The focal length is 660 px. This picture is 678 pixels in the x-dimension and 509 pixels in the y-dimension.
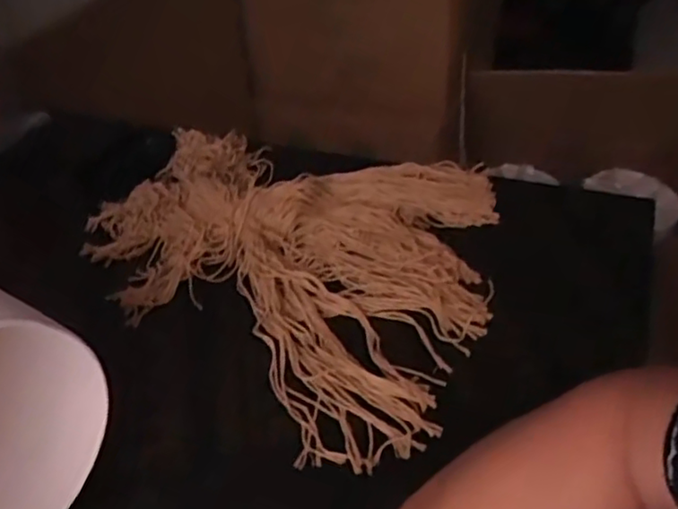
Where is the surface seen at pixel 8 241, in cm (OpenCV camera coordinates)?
(-33.9, -1.3, 67.6)

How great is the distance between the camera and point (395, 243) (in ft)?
1.808

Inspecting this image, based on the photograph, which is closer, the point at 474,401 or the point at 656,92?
the point at 474,401

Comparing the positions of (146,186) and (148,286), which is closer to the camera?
(148,286)

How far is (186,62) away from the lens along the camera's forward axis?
1.570 metres

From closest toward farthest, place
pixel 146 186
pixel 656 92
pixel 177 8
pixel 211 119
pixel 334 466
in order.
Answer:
1. pixel 334 466
2. pixel 146 186
3. pixel 656 92
4. pixel 177 8
5. pixel 211 119

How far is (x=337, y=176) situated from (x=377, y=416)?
24.4 cm

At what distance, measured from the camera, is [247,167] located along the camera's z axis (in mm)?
665

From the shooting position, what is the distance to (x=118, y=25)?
1406 mm

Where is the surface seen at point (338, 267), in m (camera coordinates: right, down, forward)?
(0.000, 0.011, 0.546)

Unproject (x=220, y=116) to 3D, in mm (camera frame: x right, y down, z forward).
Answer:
(-307, -358, 1703)

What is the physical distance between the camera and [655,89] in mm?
1114

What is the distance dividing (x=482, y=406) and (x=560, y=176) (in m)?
0.933

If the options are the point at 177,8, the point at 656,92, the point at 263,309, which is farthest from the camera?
the point at 177,8

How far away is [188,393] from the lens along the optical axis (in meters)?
0.472

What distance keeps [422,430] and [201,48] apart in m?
1.304

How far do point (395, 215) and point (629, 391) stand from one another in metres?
0.282

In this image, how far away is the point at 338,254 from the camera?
556 mm

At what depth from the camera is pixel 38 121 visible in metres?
0.804

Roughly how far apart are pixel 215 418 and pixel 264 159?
0.304m

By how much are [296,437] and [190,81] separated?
4.457 feet

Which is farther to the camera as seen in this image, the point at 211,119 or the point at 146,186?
the point at 211,119

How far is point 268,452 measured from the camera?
1.407 ft
